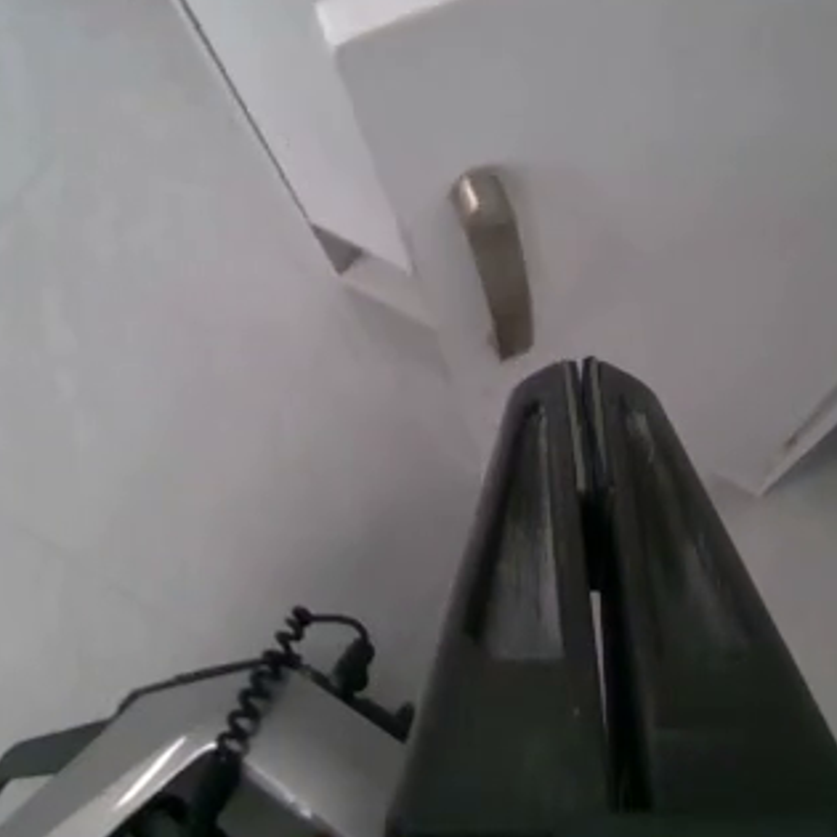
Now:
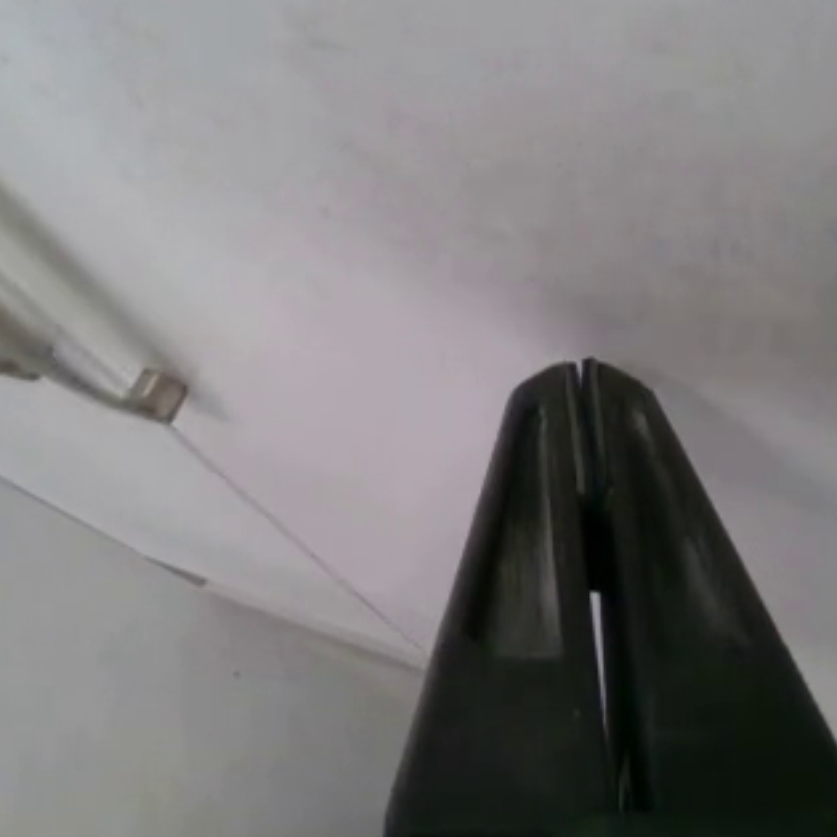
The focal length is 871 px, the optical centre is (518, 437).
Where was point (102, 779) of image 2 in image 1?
[245, 397]
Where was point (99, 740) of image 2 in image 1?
[245, 368]
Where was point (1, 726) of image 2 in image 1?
[167, 347]
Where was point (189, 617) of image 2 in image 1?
[328, 285]
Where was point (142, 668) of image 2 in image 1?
[285, 318]
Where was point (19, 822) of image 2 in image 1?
[177, 419]
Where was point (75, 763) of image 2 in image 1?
[224, 383]
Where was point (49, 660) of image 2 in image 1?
[209, 302]
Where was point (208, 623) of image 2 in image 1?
[343, 292]
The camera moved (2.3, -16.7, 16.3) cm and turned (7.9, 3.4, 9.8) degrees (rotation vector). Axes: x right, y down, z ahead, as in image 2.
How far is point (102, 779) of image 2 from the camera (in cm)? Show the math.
Match in image 1: (245, 397)
Lens distortion: small
With the camera's turn undone = (245, 397) rotated by (-7.9, -3.4, -9.8) degrees = (193, 570)
Shift in y = 570 - 779 = -209 px
Pixels from centre = 570 - 437 = 133 px
Depth = (focal length × move down - pixels from centre × move ahead) / shift = (871 × (-16.7) - 133 × 16.3) / (-209) = (-14545.7 - 2167.9) / (-209) = -16713.6 / (-209) = 80.0 cm
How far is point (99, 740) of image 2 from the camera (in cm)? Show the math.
Match in image 1: (245, 368)
Lens distortion: small
With the camera's turn undone = (245, 368) rotated by (-7.9, -3.4, -9.8) degrees = (189, 541)
Shift in y = 541 - 740 = -199 px
Pixels from centre = 541 - 437 = 104 px
Depth = (focal length × move down - pixels from centre × move ahead) / shift = (871 × (-16.7) - 104 × 16.3) / (-199) = (-14545.7 - 1695.2) / (-199) = -16240.9 / (-199) = 81.6 cm
